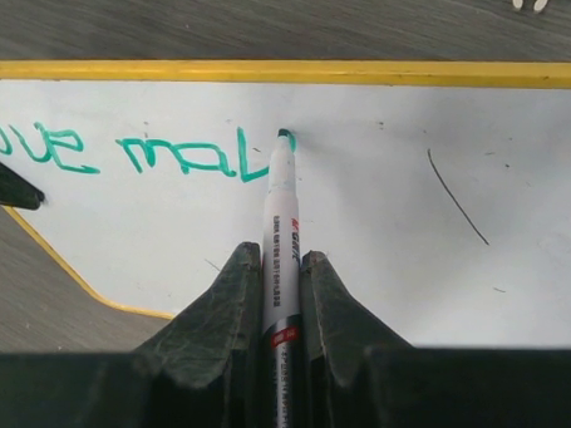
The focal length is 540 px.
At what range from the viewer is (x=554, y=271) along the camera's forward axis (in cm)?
20.7

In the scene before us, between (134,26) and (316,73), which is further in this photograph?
(134,26)

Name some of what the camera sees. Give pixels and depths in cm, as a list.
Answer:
- white marker (279,227): 14.2 cm

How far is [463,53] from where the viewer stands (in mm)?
317

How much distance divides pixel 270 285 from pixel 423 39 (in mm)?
249

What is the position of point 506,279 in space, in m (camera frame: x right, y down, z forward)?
(0.090, 0.026, 0.220)

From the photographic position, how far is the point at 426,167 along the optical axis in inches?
7.09

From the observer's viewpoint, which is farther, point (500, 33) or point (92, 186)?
point (500, 33)

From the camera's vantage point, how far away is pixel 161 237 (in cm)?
27.6

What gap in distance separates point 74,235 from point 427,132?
21.3 centimetres

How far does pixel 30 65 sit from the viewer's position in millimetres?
196

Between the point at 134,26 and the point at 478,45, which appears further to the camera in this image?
the point at 134,26

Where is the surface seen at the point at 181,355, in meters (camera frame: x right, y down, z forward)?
(-0.015, 0.021, 0.080)

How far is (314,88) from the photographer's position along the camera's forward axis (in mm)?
164

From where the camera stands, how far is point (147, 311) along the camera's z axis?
0.37 metres

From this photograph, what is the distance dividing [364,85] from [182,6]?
263mm

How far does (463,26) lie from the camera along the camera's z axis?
316 mm

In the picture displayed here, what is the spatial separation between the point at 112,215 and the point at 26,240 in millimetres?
204
